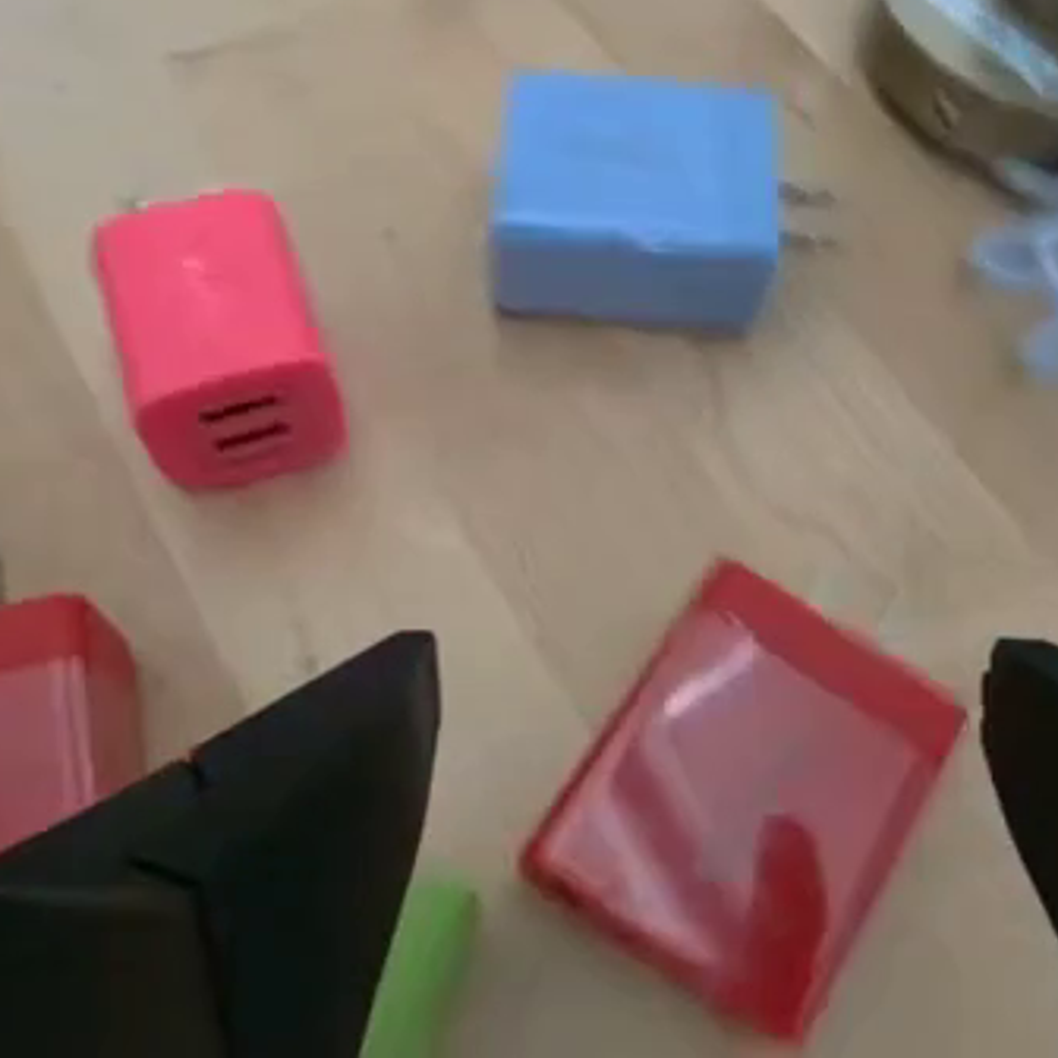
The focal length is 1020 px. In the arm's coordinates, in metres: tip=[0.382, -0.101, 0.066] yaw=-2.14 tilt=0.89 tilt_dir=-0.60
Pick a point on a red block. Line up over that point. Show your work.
Red block: pixel (716, 842)
Where the gripper would land: (671, 767)
Error right in the image ~ 0.006 m
Error up in the image ~ -0.009 m
Image right, in the arm's axes = (cos(yaw), sin(yaw)) = (cos(-2.14), sin(-2.14)) = (-0.539, -0.842)
Image up, in the arm's axes = (-sin(yaw), cos(yaw)) = (0.842, -0.539)
Move = error right * image right + error up * image up = 0.006 * (-0.539, -0.842) + (-0.009) * (0.842, -0.539) = (-0.011, 0.000) m
Target = tip + move = (0.382, -0.101) + (-0.011, 0.000) = (0.371, -0.101) m
Distance to move = sqrt((-0.011)**2 + 0.000**2) = 0.011 m
Already lined up (within 0.02 m)? 0.011 < 0.02, so yes
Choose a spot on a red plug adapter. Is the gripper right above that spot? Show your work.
Red plug adapter: pixel (234, 398)
Where the gripper would land: (671, 767)
Error right in the image ~ -0.068 m
Error up in the image ~ 0.056 m
Image right, in the arm's axes = (cos(yaw), sin(yaw)) = (cos(-2.14), sin(-2.14)) = (-0.539, -0.842)
Image up, in the arm's axes = (-sin(yaw), cos(yaw)) = (0.842, -0.539)
Move = error right * image right + error up * image up = -0.068 * (-0.539, -0.842) + 0.056 * (0.842, -0.539) = (0.084, 0.027) m
Target = tip + move = (0.382, -0.101) + (0.084, 0.027) = (0.466, -0.074) m
Distance to move = sqrt(0.084**2 + 0.027**2) = 0.088 m
Lined up (within 0.02 m)? 0.088 >= 0.02, so no
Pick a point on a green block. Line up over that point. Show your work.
Green block: pixel (436, 917)
Where the gripper would land: (671, 767)
Error right in the image ~ -0.032 m
Error up in the image ~ -0.019 m
Image right, in the arm's axes = (cos(yaw), sin(yaw)) = (cos(-2.14), sin(-2.14)) = (-0.539, -0.842)
Image up, in the arm's axes = (-sin(yaw), cos(yaw)) = (0.842, -0.539)
Move = error right * image right + error up * image up = -0.032 * (-0.539, -0.842) + (-0.019) * (0.842, -0.539) = (0.001, 0.037) m
Target = tip + move = (0.382, -0.101) + (0.001, 0.037) = (0.383, -0.064) m
Distance to move = sqrt(0.001**2 + 0.037**2) = 0.037 m
Already lined up (within 0.02 m)? 0.037 >= 0.02, so no
